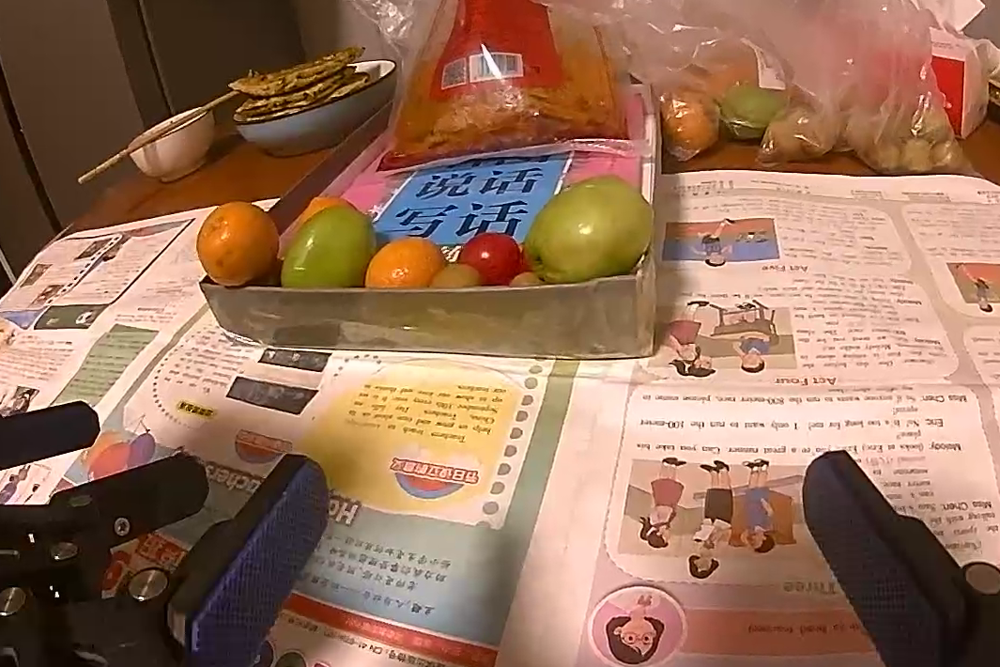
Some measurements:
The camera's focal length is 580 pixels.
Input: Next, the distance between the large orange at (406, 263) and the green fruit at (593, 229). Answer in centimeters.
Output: 9.1 cm.
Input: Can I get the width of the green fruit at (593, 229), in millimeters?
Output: 49 mm.
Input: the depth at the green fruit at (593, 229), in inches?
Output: 8.1 in.
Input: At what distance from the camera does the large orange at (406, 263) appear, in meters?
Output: 0.246 m.
